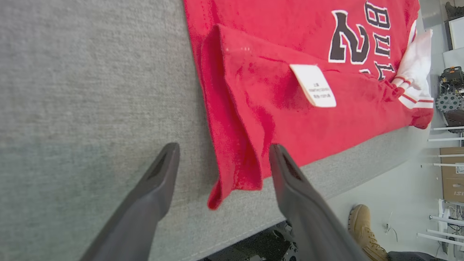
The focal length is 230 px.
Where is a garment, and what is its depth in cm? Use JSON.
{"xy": [270, 23], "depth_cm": 15.3}
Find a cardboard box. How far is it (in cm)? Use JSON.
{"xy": [462, 177], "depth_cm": 191.3}
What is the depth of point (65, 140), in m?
0.092
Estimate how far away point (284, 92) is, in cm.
15.2
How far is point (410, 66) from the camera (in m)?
0.290
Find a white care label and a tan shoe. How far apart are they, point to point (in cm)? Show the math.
White care label: pixel (317, 91), depth ≈ 14.1 cm
Tan shoe: pixel (359, 219), depth ≈ 90.1 cm
Difference across the image ≈ 61.8 cm
Depth difference = 90.1 - 14.1 = 76.0 cm
Total distance = √(difference across the image² + depth difference²) = √(61.8² + 76.0²) = 98.0 cm
